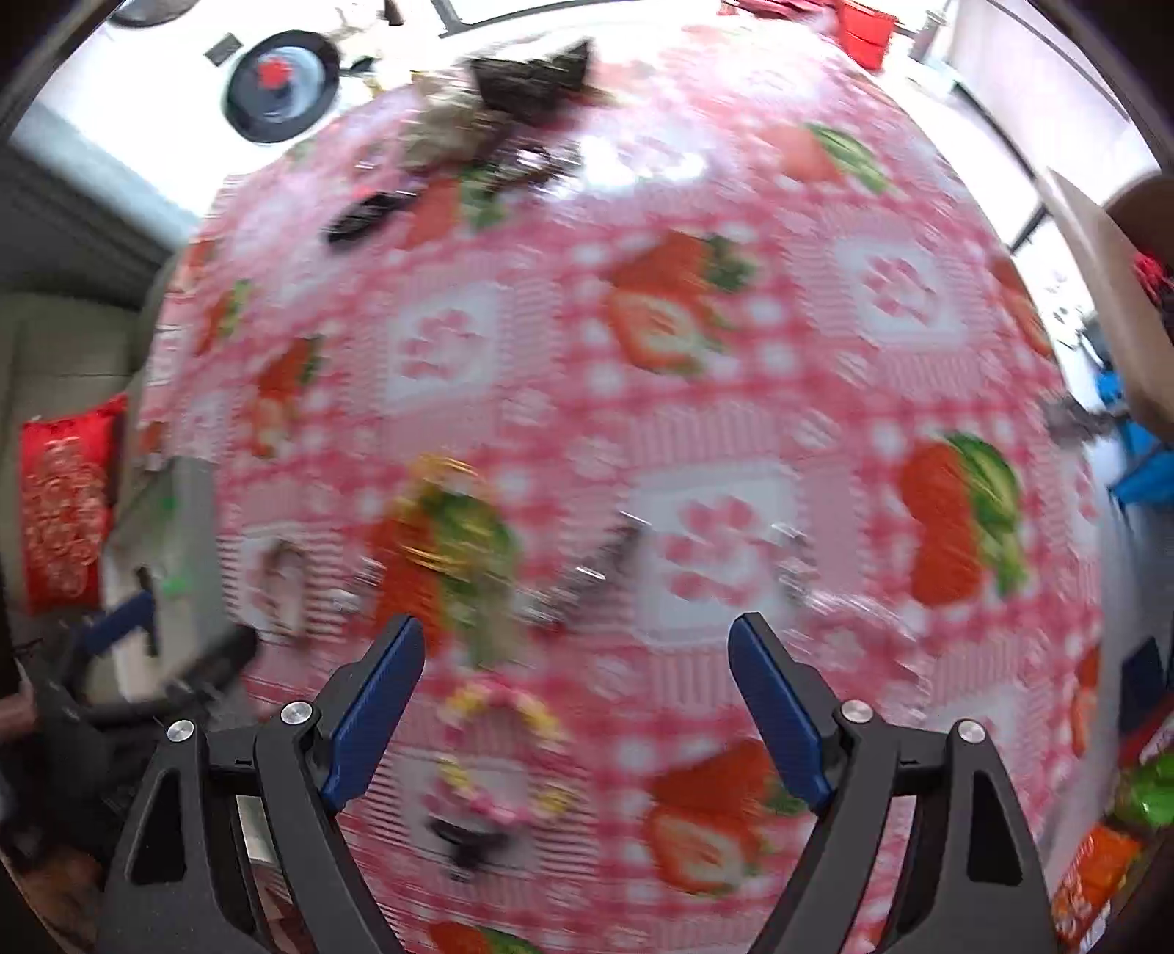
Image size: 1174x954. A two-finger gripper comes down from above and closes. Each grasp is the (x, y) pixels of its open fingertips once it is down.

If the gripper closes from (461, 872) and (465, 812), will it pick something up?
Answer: Yes

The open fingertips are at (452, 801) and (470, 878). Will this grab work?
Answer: Yes

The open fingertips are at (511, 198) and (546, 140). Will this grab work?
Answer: Yes

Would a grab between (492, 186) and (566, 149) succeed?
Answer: No

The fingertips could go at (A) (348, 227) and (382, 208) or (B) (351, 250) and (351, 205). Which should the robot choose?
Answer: B

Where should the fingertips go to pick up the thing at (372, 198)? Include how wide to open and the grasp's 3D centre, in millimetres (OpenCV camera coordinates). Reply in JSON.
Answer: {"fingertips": [[321, 243], [413, 192]], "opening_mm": 88, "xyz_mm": [-162, -218, 270]}

